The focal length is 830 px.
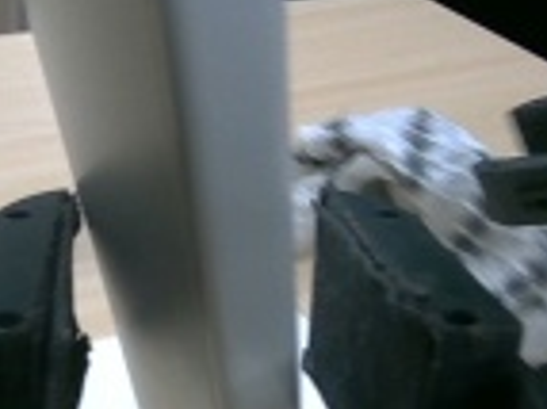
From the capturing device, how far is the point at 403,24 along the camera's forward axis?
0.641 meters

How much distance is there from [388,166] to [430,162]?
18 mm

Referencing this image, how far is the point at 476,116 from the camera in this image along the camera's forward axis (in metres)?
0.536

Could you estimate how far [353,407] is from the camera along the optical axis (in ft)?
0.302

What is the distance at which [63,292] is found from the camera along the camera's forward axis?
84mm

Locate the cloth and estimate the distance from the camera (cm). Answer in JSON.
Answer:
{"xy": [422, 158], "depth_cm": 35.8}

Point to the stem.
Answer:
(162, 28)

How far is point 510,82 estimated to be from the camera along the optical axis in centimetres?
59.0

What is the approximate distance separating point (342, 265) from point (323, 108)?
413 millimetres

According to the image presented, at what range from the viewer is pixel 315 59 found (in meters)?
0.562

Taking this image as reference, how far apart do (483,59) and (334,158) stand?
0.286 metres

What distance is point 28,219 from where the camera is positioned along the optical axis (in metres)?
0.094

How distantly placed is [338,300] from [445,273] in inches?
0.56

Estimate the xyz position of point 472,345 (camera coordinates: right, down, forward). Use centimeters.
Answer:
(1.7, 1.2, 7.6)

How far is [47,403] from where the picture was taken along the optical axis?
74 millimetres

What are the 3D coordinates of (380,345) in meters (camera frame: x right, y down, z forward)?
(0.010, 0.014, 0.086)
